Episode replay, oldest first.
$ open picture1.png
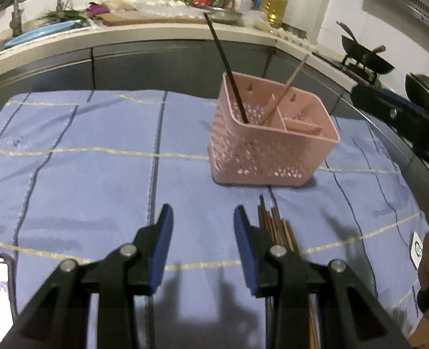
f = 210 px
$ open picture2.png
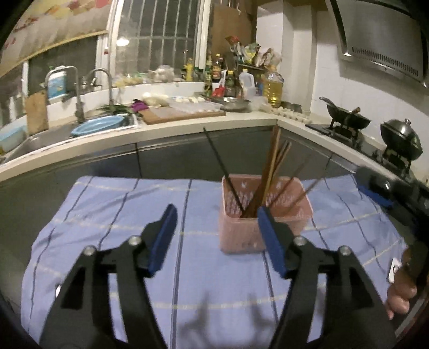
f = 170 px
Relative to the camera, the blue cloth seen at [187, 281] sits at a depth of 23.0 cm.
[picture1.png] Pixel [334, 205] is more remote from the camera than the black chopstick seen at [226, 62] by 6.8 cm.
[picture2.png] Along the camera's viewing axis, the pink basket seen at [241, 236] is 25.7 cm out.
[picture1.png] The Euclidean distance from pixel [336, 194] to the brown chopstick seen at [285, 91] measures 20.3 cm.
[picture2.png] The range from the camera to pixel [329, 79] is 91.8 cm.
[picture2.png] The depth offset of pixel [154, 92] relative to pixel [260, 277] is 69.5 cm.
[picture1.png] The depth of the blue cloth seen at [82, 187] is 21.6 cm.
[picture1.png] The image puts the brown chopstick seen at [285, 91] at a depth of 26.3 cm.
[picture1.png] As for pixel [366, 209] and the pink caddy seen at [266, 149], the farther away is pixel [366, 209].
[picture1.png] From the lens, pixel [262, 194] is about 28.7 cm away.
